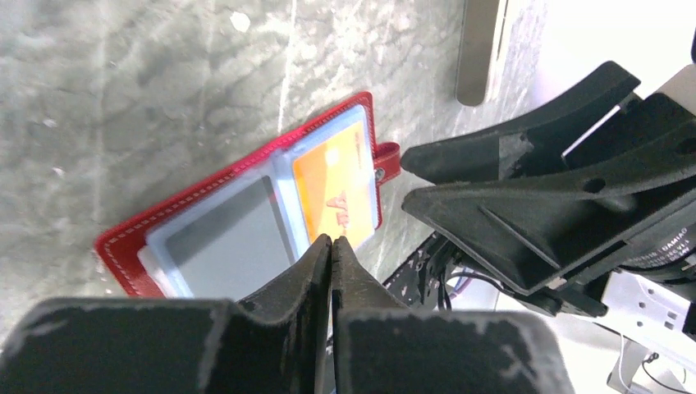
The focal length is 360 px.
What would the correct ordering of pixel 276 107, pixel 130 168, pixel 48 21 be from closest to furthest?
pixel 48 21 → pixel 130 168 → pixel 276 107

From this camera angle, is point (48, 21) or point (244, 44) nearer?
point (48, 21)

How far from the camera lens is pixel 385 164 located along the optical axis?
0.811 ft

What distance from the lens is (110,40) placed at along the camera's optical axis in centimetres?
11.0

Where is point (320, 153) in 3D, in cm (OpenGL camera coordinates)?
(-1.4, 2.4, -18.4)

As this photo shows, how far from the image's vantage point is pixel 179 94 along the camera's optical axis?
0.131m

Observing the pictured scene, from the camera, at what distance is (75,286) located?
0.123m

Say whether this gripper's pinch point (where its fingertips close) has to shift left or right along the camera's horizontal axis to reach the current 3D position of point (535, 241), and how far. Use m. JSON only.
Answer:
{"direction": "right", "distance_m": 0.097}

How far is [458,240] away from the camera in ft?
0.585

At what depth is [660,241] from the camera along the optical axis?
168 millimetres

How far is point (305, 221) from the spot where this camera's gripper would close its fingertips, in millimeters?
46

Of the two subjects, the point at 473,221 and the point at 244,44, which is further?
the point at 473,221

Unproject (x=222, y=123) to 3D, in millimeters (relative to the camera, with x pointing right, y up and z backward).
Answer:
(-53, 32, -148)

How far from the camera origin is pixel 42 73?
0.100 meters

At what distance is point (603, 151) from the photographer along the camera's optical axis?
18.0 centimetres

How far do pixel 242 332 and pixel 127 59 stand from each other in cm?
11.5

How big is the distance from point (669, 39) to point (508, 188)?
19.04 inches

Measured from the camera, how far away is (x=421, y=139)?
292 millimetres

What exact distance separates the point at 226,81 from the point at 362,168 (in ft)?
0.320

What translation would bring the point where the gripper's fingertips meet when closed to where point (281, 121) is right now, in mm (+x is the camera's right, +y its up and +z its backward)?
(-26, 55, -23)

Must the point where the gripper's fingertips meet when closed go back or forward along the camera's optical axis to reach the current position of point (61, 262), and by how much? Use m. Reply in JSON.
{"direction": "back", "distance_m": 0.031}

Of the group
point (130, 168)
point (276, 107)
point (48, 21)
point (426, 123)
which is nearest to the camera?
point (48, 21)

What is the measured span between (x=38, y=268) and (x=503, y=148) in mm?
211

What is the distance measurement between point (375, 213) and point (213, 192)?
0.123 metres

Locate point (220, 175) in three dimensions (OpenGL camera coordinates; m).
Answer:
(-0.055, 0.010, -0.153)

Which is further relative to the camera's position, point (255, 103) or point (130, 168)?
point (255, 103)

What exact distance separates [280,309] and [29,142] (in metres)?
0.093
